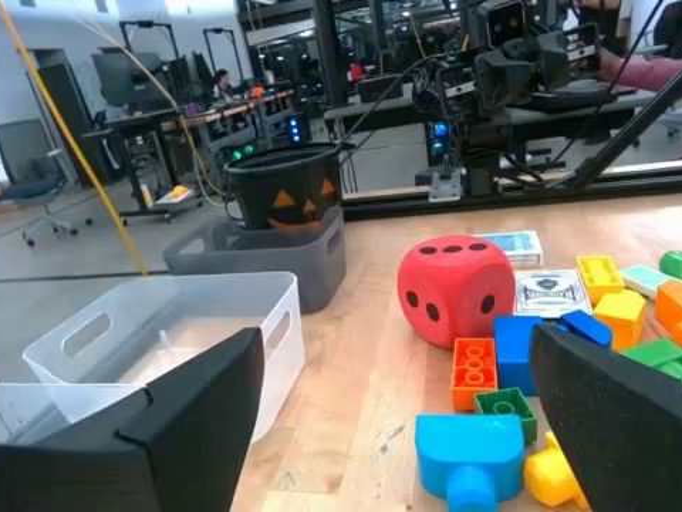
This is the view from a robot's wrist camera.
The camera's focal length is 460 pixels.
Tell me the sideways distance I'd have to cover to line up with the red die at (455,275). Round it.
right 3 inches

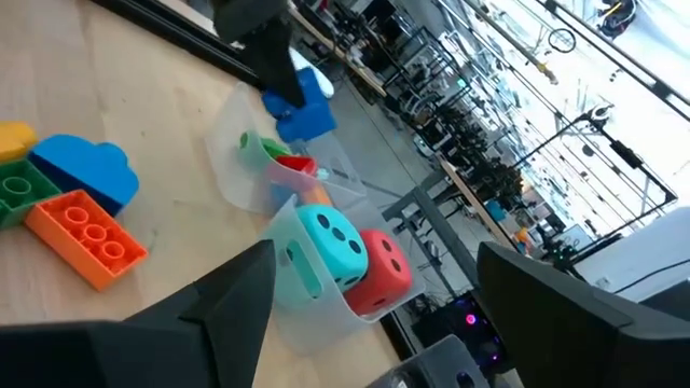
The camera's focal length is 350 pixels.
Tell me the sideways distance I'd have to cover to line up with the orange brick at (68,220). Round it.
left 7 inches

